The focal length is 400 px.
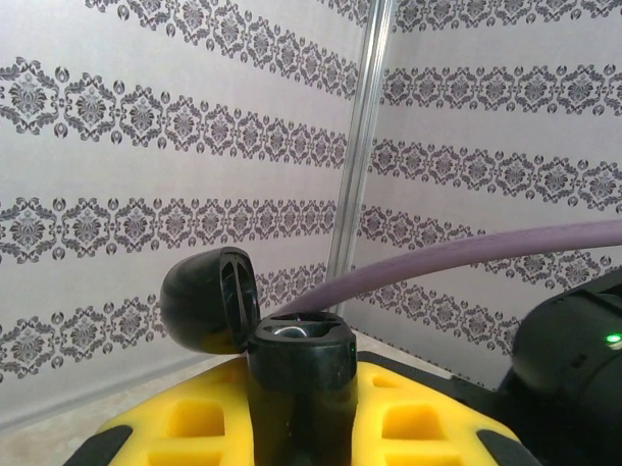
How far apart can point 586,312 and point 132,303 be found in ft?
1.648

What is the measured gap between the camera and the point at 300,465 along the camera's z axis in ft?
0.224

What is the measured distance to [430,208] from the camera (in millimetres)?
754

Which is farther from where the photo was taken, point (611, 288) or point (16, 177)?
point (16, 177)

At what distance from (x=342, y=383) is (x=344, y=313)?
32.90 inches

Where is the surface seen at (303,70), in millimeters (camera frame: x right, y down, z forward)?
(-13, -272, 675)

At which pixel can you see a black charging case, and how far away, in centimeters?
[298,400], 6.6 centimeters

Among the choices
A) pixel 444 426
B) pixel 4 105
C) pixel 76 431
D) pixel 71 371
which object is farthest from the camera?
pixel 71 371

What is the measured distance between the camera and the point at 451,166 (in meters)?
0.725

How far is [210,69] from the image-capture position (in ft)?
1.763

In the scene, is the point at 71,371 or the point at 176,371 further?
the point at 176,371

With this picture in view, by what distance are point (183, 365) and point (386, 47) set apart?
684mm

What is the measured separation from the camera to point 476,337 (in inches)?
28.17

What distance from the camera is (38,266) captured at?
422 mm

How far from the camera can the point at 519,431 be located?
0.160 m

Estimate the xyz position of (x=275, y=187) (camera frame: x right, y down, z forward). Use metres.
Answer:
(-0.060, -0.078, 0.688)

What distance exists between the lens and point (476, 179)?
70.0cm

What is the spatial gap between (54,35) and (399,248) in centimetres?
63.4
